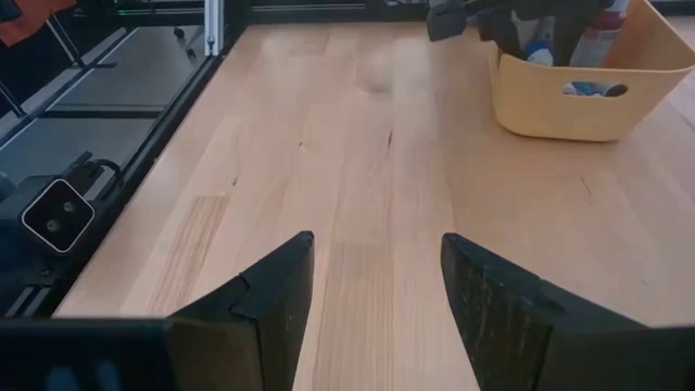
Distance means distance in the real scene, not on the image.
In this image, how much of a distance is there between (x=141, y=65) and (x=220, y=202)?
2.39 m

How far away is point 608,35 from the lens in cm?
31.6

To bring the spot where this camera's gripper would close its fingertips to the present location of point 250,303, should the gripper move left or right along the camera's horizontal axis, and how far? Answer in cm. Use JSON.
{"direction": "left", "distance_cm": 2.8}

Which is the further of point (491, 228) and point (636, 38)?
point (636, 38)

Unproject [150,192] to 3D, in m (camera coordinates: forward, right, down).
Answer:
(0.313, -0.175, -0.002)

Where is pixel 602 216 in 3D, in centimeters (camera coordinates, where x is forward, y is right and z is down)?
(26.8, 19.5, 1.6)

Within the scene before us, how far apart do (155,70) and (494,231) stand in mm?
2419

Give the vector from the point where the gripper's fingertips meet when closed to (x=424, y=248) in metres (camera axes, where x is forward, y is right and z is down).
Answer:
(0.149, 0.046, 0.020)

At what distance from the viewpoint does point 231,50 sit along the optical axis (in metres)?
0.50

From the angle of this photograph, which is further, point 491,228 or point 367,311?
point 491,228

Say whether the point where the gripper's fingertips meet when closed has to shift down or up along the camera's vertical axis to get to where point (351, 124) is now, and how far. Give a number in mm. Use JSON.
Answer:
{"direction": "up", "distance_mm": 92}

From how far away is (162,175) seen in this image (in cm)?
32.8

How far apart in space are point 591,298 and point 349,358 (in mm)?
160

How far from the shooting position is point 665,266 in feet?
0.78

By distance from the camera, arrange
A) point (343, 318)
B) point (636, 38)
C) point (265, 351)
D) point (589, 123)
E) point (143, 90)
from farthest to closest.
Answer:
point (143, 90) > point (636, 38) > point (589, 123) > point (343, 318) > point (265, 351)

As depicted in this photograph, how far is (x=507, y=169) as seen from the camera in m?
0.31

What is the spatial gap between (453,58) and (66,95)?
7.743ft

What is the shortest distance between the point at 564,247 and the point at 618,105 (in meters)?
0.14

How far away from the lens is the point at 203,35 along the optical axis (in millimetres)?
529

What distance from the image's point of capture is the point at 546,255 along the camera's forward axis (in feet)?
0.81

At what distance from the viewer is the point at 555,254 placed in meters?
0.25

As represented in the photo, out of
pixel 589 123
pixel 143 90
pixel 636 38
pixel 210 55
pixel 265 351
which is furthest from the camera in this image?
pixel 143 90

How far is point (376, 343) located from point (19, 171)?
2.01 metres

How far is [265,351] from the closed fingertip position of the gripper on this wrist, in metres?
0.05

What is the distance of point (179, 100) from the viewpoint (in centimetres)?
41.3

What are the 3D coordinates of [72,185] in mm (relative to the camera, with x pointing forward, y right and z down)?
(268, -210, -8)

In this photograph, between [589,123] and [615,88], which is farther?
[589,123]
